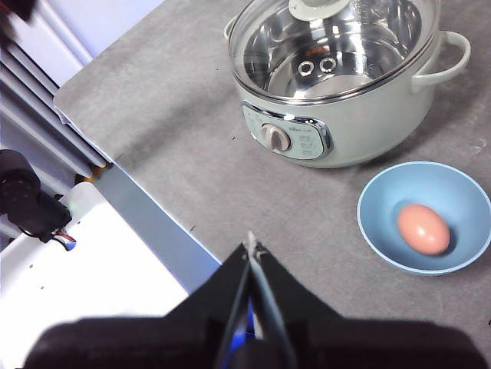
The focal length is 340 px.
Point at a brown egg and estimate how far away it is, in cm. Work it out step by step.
Location: (423, 228)
Endpoints: (410, 245), (437, 213)
Apparent size = sqrt((437 - 410)^2 + (245 - 213)^2) = 42 px
Real size: about 4.4 cm
Depth = focal length * real size / apparent size = 340 * 4.4 / 42 = 35.6 cm
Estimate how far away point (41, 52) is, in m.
1.317
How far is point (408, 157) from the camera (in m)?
0.433
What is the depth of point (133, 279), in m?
0.474
